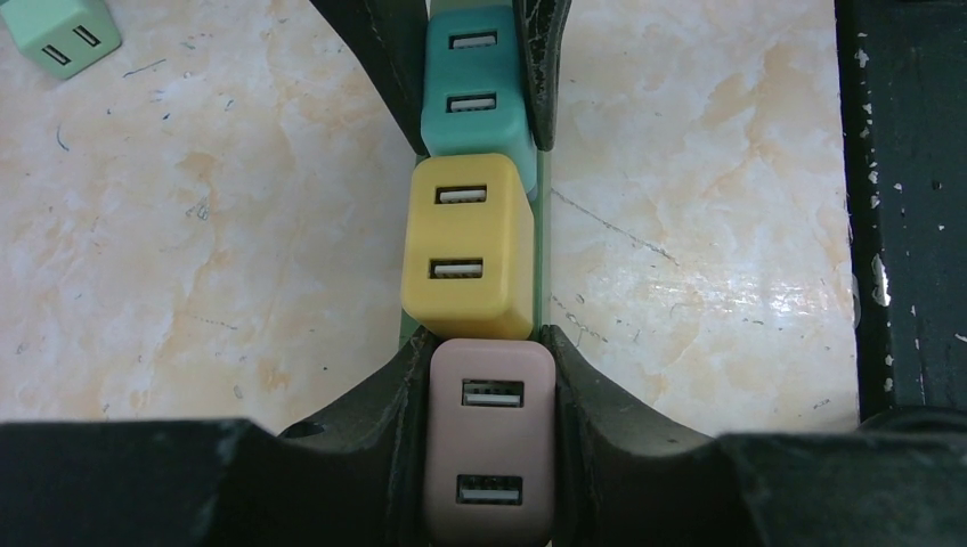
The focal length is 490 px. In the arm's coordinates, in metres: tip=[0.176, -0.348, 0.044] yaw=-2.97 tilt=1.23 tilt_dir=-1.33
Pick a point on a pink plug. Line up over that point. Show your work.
Pink plug: pixel (490, 438)
Going straight down, the gripper lands at: (491, 337)
Error right in the picture ≈ 0.009 m
Error up in the picture ≈ -0.031 m
Picture right, in the arm's axes = (cos(yaw), sin(yaw)) = (cos(-2.97), sin(-2.97)) = (-0.985, -0.171)
Picture up, in the arm's axes = (-sin(yaw), cos(yaw)) = (0.171, -0.985)
Move = error right × picture right + error up × picture up = 0.009 × (-0.985, -0.171) + (-0.031) × (0.171, -0.985) = (-0.014, 0.029) m
Target = tip + move = (0.176, -0.348) + (-0.014, 0.029) = (0.162, -0.319) m
Distance to move = √((-0.014)² + 0.029²) = 0.032 m
Lined up before moving (within 0.02 m)? 0.032 ≥ 0.02, so no
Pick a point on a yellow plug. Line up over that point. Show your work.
Yellow plug: pixel (469, 244)
Going straight down, the gripper lands at: (491, 337)
Error right in the picture ≈ 0.005 m, after correcting for the viewing angle (in raw pixels, the point is left of the landing spot)
Error up in the picture ≈ 0.009 m
Picture right, in the arm's axes = (cos(yaw), sin(yaw)) = (cos(-2.97), sin(-2.97)) = (-0.985, -0.171)
Picture up, in the arm's axes = (-sin(yaw), cos(yaw)) = (0.171, -0.985)
Move = error right × picture right + error up × picture up = 0.005 × (-0.985, -0.171) + 0.009 × (0.171, -0.985) = (-0.003, -0.010) m
Target = tip + move = (0.176, -0.348) + (-0.003, -0.010) = (0.173, -0.358) m
Distance to move = √((-0.003)² + (-0.010)²) = 0.010 m
Lined up before moving (within 0.02 m)? 0.010 < 0.02, so yes
